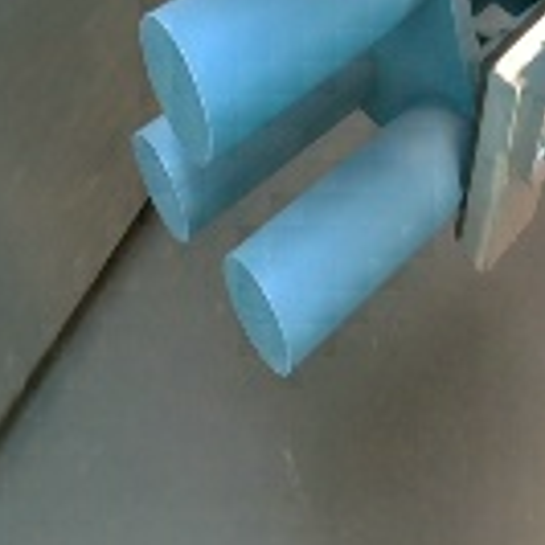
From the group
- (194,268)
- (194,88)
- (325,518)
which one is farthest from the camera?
(194,268)

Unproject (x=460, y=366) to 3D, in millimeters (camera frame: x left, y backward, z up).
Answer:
(-67, -222, -25)

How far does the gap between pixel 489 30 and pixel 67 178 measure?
0.188 metres

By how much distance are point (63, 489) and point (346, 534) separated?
3.65 inches

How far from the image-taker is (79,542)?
210 mm

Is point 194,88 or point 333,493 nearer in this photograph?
point 194,88

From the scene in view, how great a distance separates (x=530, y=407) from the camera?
0.212m

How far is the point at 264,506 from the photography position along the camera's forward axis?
0.208 meters

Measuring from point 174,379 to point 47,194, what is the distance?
2.64 inches

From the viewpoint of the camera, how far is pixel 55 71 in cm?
24.5

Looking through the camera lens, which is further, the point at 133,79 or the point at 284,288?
the point at 133,79

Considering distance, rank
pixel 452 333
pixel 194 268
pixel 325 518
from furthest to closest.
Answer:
1. pixel 194 268
2. pixel 452 333
3. pixel 325 518

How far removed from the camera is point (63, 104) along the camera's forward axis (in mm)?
246

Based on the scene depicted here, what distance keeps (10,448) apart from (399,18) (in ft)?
0.569

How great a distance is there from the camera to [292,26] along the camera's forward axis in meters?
0.109

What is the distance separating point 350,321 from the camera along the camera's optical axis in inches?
9.26

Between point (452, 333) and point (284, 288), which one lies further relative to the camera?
point (452, 333)

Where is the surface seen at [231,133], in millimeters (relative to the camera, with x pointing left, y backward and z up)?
(6, -107, 17)

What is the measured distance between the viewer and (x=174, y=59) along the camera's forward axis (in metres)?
0.103

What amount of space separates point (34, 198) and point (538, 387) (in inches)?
7.23

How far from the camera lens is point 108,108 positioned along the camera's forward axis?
256 millimetres

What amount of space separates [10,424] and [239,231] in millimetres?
96

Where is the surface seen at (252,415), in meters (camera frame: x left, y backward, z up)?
(0.006, -0.223, -0.037)
